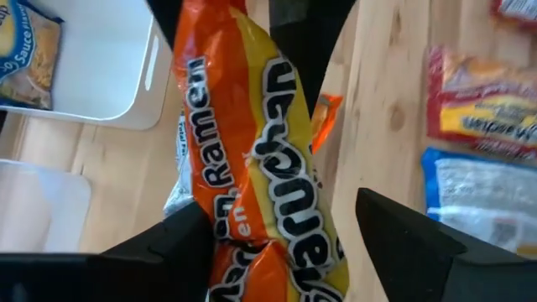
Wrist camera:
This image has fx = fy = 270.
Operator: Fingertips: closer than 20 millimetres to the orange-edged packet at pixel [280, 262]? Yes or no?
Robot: no
